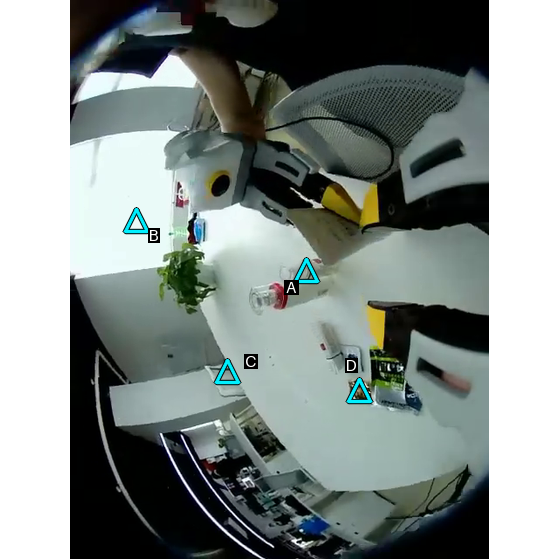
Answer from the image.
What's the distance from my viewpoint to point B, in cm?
Point B sits about 169.1 cm away.

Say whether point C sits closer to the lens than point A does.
no

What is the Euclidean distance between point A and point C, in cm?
Roughly 140.0 cm in a straight line.

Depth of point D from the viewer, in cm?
The camera is 32.3 cm from point D.

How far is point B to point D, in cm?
roughly 254.7 cm

